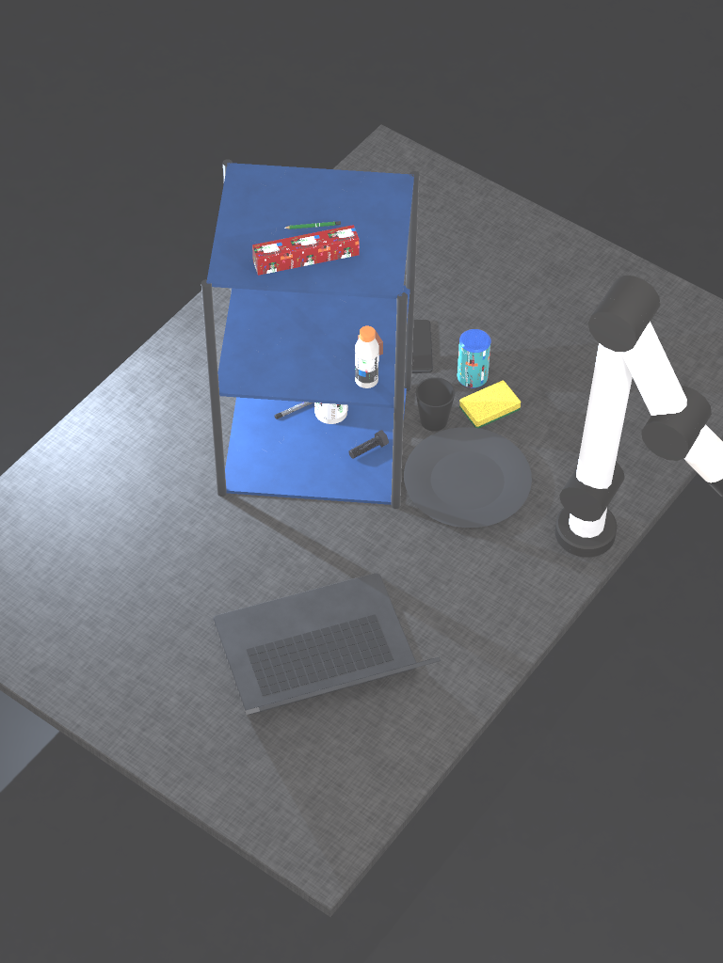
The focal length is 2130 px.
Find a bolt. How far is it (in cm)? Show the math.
Position in the image: (370, 444)
Edges: (349, 454), (386, 436)
Apparent size = √((386 − 349)² + (454 − 436)²) = 41 px
True size ≈ 8.7 cm
Depth = focal length × true size ÷ apparent size = 2130 × 8.7 ÷ 41 = 452.0 cm
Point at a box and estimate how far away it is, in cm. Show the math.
Position in the image: (305, 249)
Edges: (253, 260), (358, 239)
Apparent size = √((358 − 253)² + (260 − 239)²) = 107 px
True size ≈ 19.7 cm
Depth = focal length × true size ÷ apparent size = 2130 × 19.7 ÷ 107 = 392.2 cm
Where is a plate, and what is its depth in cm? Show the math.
Position in the image: (467, 477)
Edges: (404, 477), (531, 477)
Apparent size = 531 − 404 = 127 px
True size ≈ 26.1 cm
Depth = focal length × true size ÷ apparent size = 2130 × 26.1 ÷ 127 = 437.7 cm
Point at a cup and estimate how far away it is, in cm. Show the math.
Position in the image: (434, 402)
Edges: (435, 377), (435, 430)
Apparent size = 430 − 377 = 53 px
True size ≈ 11.0 cm
Depth = focal length × true size ÷ apparent size = 2130 × 11.0 ÷ 53 = 442.1 cm
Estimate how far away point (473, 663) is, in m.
4.104
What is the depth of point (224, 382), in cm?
412.2
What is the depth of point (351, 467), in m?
4.386
